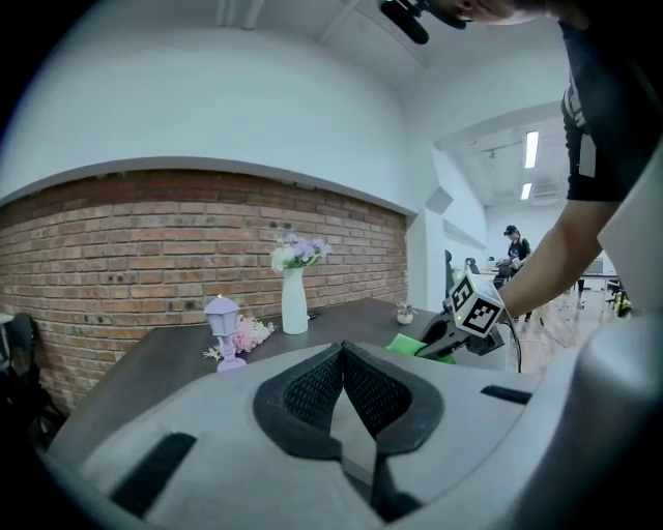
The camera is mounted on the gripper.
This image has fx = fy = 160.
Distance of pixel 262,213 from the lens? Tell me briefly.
The range from the camera to pixel 262,213 is 0.690 metres.
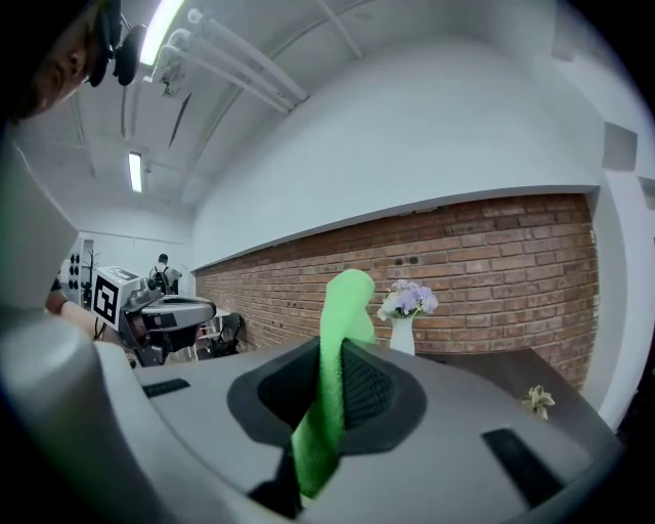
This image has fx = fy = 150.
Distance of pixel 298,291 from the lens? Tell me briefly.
The range from the camera to pixel 298,291 is 1.068 metres.
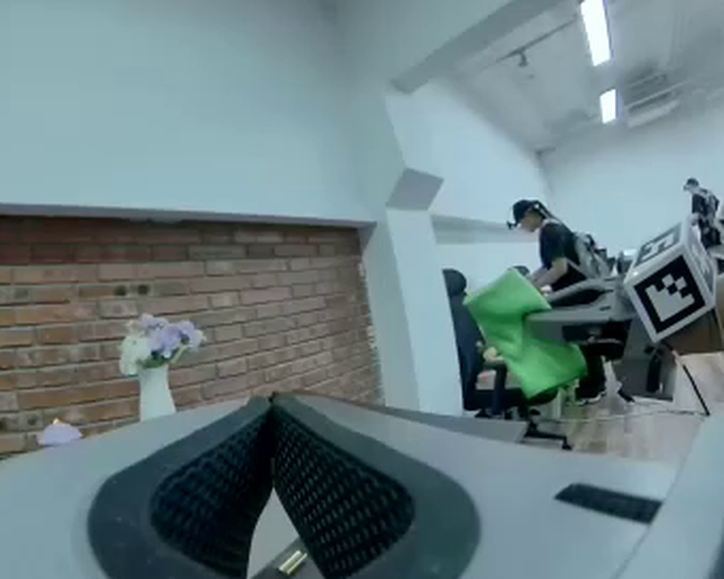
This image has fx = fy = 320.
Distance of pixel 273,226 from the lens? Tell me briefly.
The range from the camera to pixel 273,226 is 1.248 metres.
